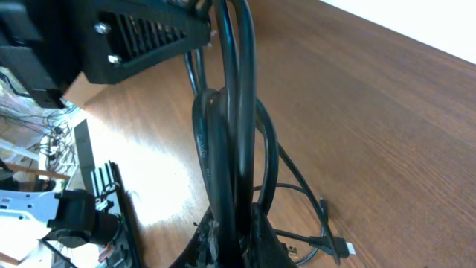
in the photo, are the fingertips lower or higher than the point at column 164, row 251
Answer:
In the photo, the fingertips appear higher than the point at column 164, row 251.
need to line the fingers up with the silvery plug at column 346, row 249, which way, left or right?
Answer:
That's right.
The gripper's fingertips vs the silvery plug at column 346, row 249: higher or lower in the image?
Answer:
In the image, the gripper's fingertips appear higher than the silvery plug at column 346, row 249.
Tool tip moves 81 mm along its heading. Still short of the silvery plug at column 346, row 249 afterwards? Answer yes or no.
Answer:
Yes
